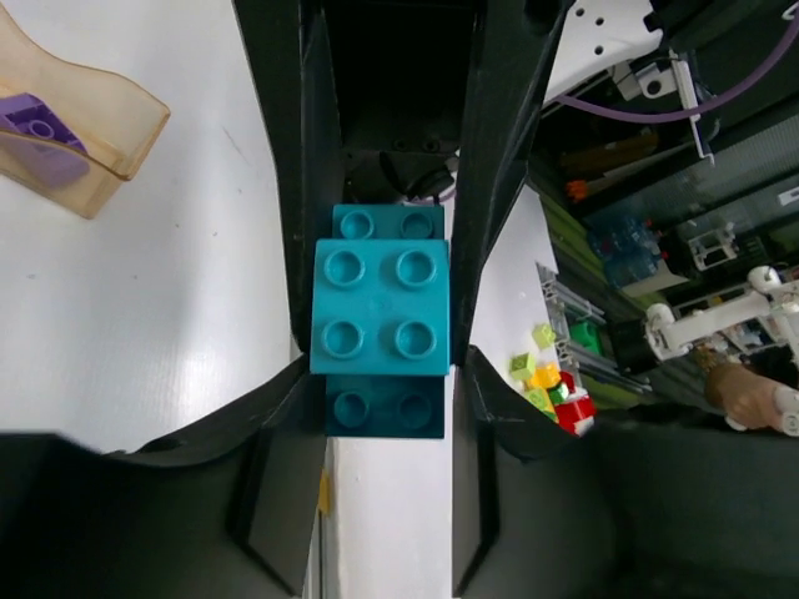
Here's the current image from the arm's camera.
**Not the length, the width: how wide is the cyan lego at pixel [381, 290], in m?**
0.032 meters

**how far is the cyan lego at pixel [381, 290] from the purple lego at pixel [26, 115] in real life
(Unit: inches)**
13.2 inches

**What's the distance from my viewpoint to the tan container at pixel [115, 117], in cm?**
35.3 centimeters

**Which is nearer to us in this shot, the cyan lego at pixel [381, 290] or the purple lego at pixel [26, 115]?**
the cyan lego

